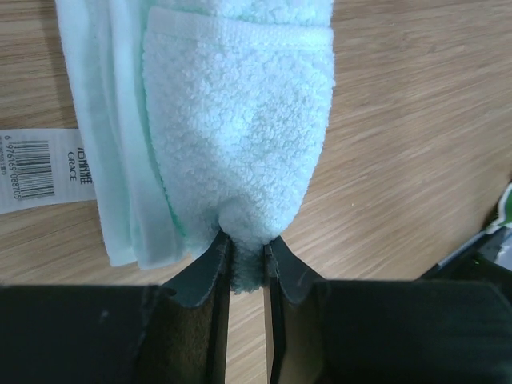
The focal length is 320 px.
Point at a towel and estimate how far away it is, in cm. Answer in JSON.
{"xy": [209, 92], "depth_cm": 10.0}
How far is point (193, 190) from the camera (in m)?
0.116
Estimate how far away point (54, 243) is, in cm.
12.9
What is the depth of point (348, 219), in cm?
23.9
